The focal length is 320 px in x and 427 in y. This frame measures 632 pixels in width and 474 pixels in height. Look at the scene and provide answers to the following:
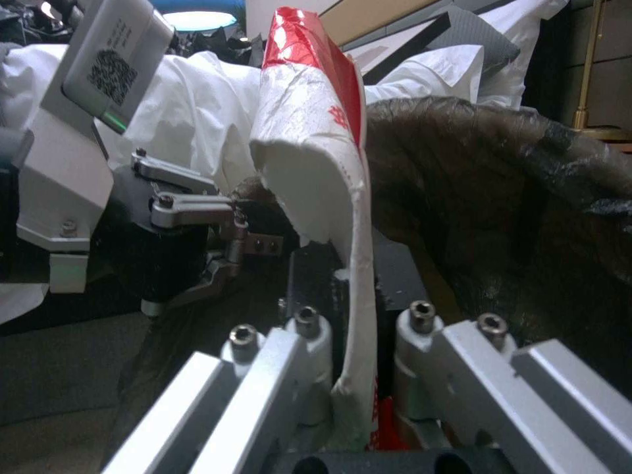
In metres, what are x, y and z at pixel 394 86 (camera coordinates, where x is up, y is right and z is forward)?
(0.282, 0.195, 0.801)

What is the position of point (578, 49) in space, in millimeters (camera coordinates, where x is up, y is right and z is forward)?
(445, 834, 1006)

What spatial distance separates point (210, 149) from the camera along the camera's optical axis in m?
0.59

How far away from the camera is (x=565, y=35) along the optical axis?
1.01 meters

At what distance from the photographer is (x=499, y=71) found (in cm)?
94.9

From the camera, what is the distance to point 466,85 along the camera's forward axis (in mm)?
754

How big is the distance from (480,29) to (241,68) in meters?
0.73

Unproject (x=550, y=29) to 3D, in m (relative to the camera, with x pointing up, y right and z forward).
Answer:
(0.502, 0.757, 1.022)

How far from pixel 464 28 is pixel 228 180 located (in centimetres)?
82.0

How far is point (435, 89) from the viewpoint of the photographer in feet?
2.52

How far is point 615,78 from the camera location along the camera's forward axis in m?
0.94

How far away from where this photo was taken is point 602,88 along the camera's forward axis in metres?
0.97

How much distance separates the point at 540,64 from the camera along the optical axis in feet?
3.44

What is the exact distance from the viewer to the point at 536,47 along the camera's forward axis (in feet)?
3.42

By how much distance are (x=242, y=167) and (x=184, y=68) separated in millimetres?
190
